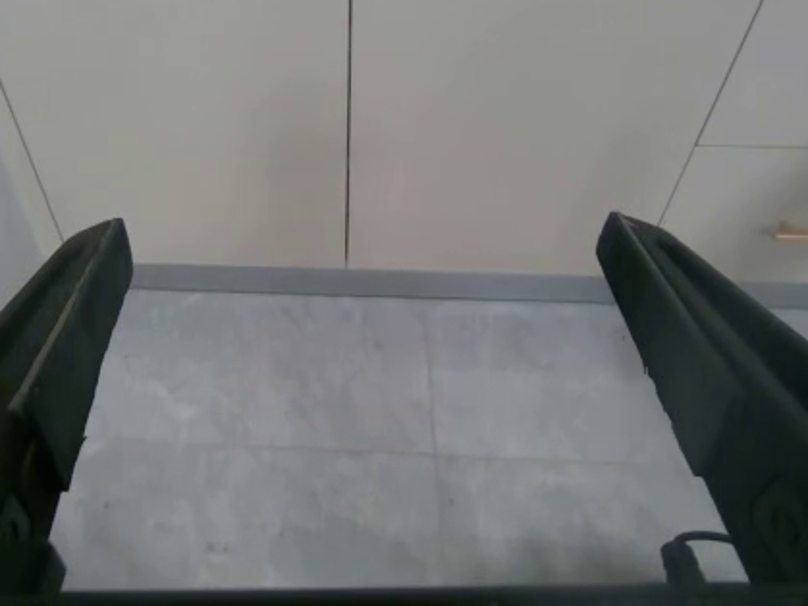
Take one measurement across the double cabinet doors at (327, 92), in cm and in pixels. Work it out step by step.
Actual size ~ 84.1 cm
Opposite edges: (8, 92), (716, 92)
Size in pixels = 716 - 8 = 708 px
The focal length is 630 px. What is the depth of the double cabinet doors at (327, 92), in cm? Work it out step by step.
Distance = focal length * actual size / size in pixels = 630 * 84.1 / 708 = 74.8 cm
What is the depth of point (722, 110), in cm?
72.4
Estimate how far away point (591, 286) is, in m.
1.016
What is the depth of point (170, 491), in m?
0.819
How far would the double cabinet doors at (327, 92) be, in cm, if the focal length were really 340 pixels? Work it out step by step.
Distance = focal length * actual size / size in pixels = 340 * 84.1 / 708 = 40.4 cm
